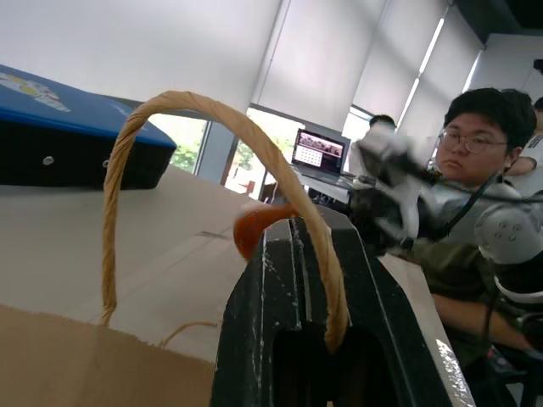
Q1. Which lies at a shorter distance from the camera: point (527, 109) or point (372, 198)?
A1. point (372, 198)

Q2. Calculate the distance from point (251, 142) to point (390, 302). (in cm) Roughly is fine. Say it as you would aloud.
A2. four centimetres

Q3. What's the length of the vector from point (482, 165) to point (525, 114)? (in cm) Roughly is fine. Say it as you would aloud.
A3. sixteen centimetres

